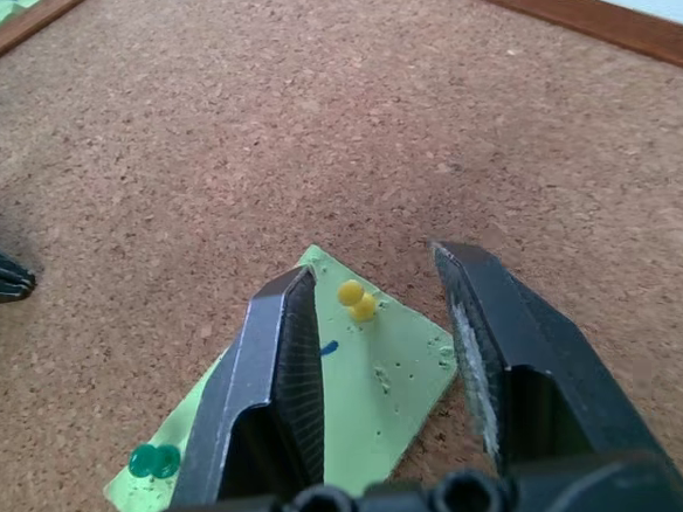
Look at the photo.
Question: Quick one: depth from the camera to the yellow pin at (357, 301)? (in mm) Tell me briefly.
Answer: That's 119 millimetres.

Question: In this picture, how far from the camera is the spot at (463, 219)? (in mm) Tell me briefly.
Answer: Estimated at 138 millimetres.

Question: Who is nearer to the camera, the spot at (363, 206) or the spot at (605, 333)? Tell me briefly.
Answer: Going with the spot at (605, 333).

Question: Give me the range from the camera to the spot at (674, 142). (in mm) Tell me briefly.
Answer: Looks like 144 millimetres.

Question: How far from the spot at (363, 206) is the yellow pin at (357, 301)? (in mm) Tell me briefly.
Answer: Looks like 36 millimetres.

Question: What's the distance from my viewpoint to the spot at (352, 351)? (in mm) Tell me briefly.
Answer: Its depth is about 122 millimetres.

